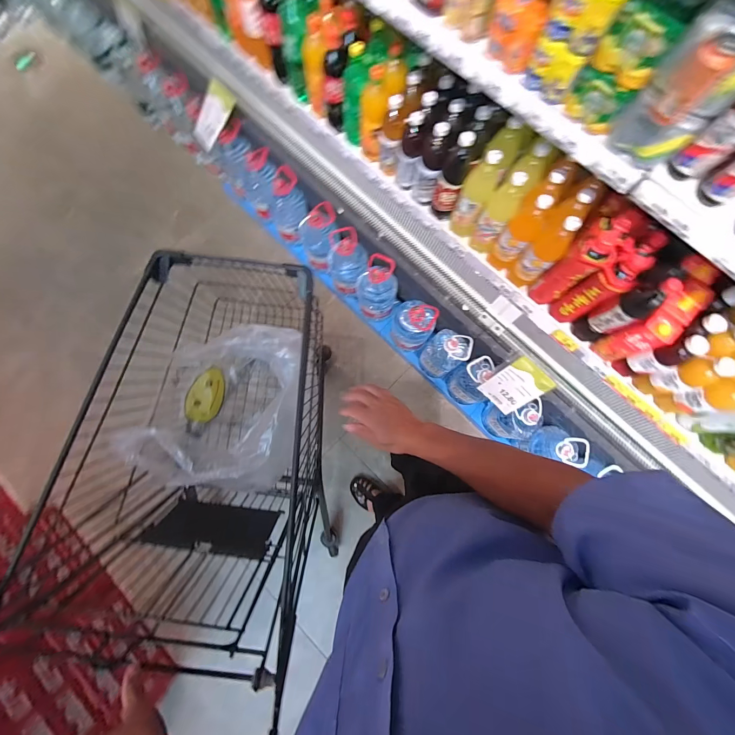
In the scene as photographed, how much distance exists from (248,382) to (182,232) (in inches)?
34.52

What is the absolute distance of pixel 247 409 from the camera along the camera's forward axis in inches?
37.95

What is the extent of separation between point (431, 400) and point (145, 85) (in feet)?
5.71

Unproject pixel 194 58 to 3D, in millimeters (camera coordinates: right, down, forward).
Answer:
(-674, -1207, 1270)

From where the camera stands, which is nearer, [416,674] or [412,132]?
[416,674]

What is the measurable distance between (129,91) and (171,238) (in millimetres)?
602

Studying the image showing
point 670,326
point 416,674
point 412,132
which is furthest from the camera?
point 412,132

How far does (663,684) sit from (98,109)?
7.406ft

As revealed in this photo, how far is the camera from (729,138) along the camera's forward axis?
0.58 meters

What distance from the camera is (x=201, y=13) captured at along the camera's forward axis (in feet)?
3.78

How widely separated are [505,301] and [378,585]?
38.63 inches

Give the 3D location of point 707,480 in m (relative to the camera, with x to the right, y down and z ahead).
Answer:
(1.018, 0.339, 0.974)

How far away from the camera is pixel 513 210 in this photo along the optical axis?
36.10 inches

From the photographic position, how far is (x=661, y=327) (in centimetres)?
80.4

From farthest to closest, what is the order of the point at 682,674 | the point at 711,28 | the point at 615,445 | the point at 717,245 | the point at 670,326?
the point at 615,445
the point at 670,326
the point at 717,245
the point at 711,28
the point at 682,674

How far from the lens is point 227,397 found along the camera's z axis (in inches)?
37.24

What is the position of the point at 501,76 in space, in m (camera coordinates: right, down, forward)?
(0.305, -0.660, 0.738)

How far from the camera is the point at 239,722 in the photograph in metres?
1.12

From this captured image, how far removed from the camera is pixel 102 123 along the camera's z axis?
145.3 cm

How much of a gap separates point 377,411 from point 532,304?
0.77 m

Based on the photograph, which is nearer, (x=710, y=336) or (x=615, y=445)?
(x=710, y=336)

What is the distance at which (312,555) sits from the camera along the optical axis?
1.17m

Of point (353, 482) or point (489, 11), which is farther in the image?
point (353, 482)
